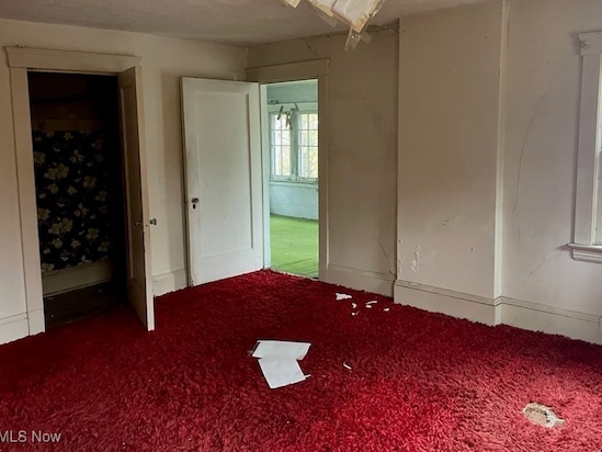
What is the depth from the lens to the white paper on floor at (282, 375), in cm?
300.6
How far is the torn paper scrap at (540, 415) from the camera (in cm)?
252.9
